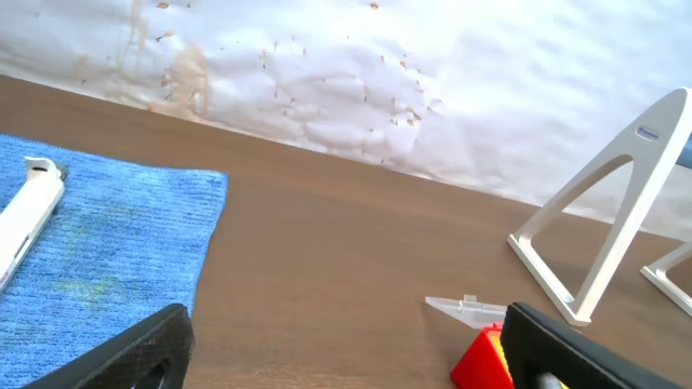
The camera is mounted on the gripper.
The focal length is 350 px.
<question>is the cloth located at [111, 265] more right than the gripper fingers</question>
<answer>No.</answer>
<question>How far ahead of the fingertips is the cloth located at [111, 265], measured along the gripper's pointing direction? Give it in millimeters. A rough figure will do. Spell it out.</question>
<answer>One hundred fifty millimetres.</answer>
